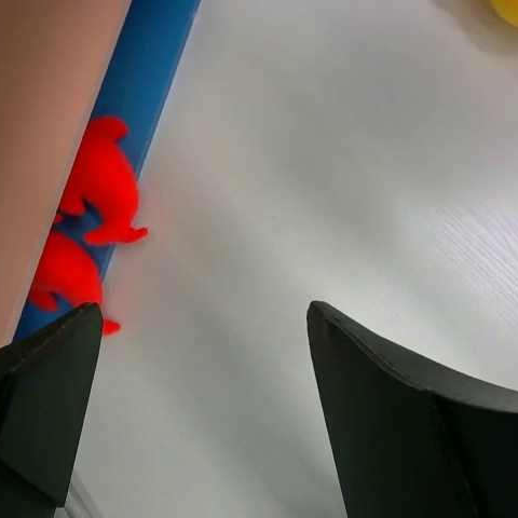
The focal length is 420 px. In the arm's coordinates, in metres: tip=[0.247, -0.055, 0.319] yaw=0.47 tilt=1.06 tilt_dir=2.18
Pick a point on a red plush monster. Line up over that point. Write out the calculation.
Red plush monster: at (99, 194)
Spot straight below the gripper: (279, 327)
Error right in the image: about -0.175 m
Error up in the image: about 0.137 m
Image right, in the arm's axes = (cos(yaw), sin(yaw)) = (cos(0.47), sin(0.47)) = (0.892, 0.453)
Image up, in the arm's axes = (-sin(yaw), cos(yaw)) = (-0.453, 0.892)
Move = error right * image right + error up * image up = -0.175 * (0.892, 0.453) + 0.137 * (-0.453, 0.892) = (-0.218, 0.043) m
New position = tip + move = (0.247, -0.055) + (-0.218, 0.043) = (0.029, -0.012) m
Length of the move = sqrt((-0.218)^2 + 0.043^2) = 0.222 m
Already lined up (within 0.02 m)? 0.222 >= 0.02, so no
